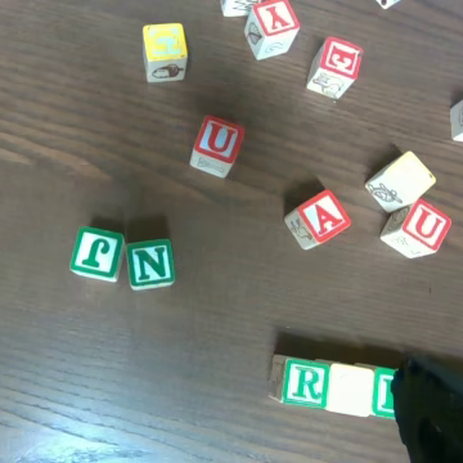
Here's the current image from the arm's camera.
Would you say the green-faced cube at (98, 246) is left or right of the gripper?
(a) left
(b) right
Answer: (a)
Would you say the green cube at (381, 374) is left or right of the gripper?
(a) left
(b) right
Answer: (b)
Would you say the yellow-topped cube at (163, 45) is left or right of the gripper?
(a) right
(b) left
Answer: (b)
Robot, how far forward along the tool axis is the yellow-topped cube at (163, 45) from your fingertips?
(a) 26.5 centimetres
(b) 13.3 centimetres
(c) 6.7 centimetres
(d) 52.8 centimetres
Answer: (a)
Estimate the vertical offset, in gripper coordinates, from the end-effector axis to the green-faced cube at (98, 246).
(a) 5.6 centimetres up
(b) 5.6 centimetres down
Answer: (b)
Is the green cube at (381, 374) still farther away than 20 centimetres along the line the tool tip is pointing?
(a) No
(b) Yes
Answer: (a)
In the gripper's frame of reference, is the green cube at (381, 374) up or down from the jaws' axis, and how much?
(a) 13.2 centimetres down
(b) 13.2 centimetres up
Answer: (a)
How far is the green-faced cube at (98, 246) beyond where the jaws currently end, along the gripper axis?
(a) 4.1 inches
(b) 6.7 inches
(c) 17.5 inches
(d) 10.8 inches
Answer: (b)
